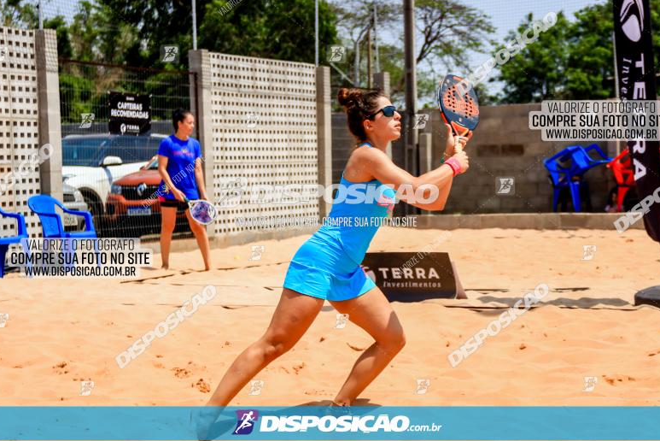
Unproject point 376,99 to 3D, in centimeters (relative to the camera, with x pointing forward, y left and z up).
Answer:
(410, -24, 63)

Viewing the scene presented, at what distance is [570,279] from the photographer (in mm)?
8497

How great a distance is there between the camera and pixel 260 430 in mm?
4027

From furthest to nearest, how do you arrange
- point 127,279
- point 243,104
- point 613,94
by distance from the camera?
1. point 613,94
2. point 243,104
3. point 127,279

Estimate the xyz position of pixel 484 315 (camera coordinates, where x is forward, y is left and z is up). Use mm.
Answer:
(6568, -1279, -788)

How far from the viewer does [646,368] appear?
496 centimetres

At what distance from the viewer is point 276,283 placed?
8.56 m

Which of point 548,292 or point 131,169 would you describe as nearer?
point 548,292

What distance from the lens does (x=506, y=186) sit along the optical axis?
15901 mm

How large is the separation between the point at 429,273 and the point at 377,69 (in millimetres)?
14499

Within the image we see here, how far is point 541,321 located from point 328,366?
6.44 ft

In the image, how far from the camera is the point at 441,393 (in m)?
4.63

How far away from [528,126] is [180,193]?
27.8ft

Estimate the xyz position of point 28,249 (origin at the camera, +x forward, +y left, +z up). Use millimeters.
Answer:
(9206, 3485, -330)

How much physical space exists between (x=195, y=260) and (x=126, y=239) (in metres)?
1.04

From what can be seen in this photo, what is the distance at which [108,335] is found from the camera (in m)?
5.94

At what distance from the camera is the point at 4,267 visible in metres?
9.18

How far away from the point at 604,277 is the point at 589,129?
5451 mm

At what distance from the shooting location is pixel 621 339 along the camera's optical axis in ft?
18.7

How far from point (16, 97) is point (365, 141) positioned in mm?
7122

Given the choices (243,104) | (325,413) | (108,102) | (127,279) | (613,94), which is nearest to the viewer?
(325,413)

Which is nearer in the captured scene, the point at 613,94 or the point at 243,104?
the point at 243,104

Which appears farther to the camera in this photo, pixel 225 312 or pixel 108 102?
pixel 108 102
